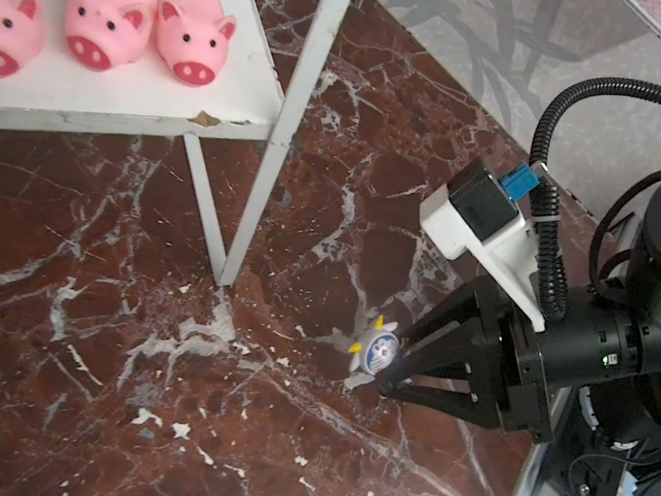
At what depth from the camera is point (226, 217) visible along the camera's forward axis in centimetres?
41.3

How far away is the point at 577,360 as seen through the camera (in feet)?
0.860

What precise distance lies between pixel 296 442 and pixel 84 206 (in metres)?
0.220

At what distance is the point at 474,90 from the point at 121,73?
59.0cm

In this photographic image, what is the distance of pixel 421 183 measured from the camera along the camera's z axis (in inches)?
20.56

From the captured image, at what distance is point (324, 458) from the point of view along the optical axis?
0.343 meters

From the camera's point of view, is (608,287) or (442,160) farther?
(442,160)

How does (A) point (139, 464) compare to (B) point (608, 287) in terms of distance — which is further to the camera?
(A) point (139, 464)

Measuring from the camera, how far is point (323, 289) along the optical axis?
1.350 ft

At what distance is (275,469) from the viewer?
0.328 m

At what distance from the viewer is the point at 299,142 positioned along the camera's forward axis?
19.11 inches

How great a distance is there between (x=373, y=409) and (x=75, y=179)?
274 mm

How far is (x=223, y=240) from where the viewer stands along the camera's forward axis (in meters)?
0.402

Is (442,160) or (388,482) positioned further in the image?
(442,160)

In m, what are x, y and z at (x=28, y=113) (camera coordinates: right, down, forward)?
(-0.117, -0.049, 0.208)

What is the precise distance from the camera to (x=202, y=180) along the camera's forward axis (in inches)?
16.55

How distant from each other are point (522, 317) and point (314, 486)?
0.583 feet

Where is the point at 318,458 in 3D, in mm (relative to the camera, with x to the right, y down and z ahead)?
(-7, 139, 341)

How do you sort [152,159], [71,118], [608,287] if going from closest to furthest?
[71,118], [608,287], [152,159]

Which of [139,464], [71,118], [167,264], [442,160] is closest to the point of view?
[71,118]

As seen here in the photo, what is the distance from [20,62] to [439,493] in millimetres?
349

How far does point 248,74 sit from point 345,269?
0.203 meters

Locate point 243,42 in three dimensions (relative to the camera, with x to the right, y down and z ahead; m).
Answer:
(-0.044, -0.102, 0.274)
